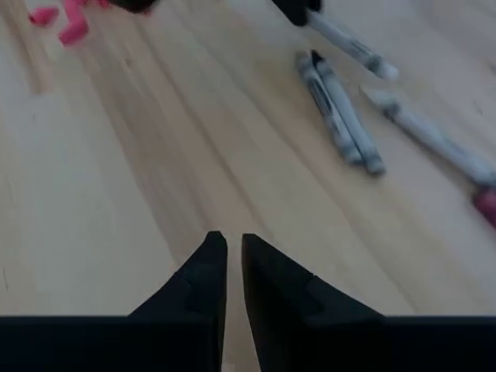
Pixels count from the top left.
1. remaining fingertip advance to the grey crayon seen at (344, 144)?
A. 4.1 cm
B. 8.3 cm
B
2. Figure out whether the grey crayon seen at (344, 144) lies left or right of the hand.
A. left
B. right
B
